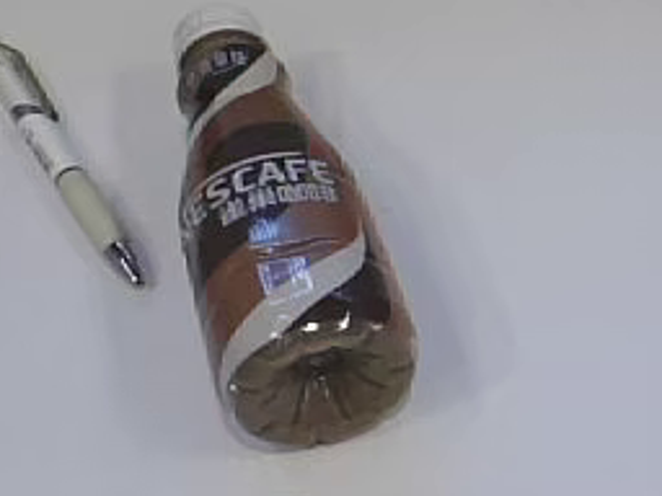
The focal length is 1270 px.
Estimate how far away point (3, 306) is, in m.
0.414
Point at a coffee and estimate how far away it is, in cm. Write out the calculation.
Position in the image: (277, 236)
Endpoints: (187, 256), (367, 209)
Size in the image = √((367 − 187)² + (256 − 209)²) = 186 px
Real size ≈ 5.4 cm
Depth = focal length × real size / size in the image = 1270 × 5.4 / 186 = 36.9 cm
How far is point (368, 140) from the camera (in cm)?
46.0
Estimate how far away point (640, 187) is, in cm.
44.4
